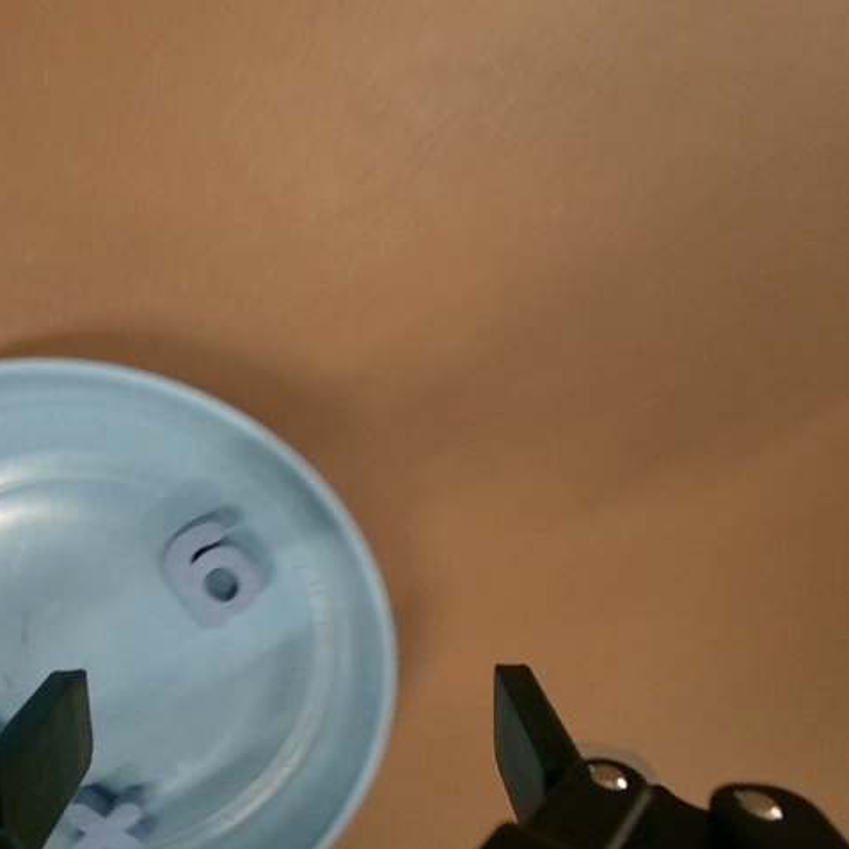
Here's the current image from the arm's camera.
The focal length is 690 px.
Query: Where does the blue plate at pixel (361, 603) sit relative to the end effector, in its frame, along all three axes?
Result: 1.9 cm right, 0.0 cm up and 4.9 cm forward in the gripper frame.
